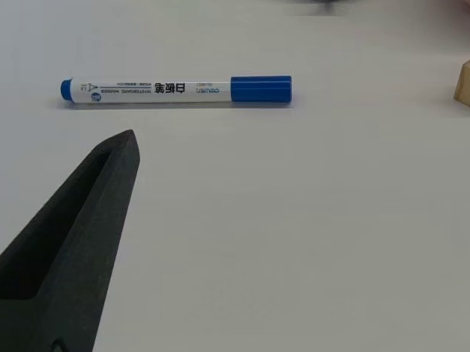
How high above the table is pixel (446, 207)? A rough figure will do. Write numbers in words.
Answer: Zero centimetres.
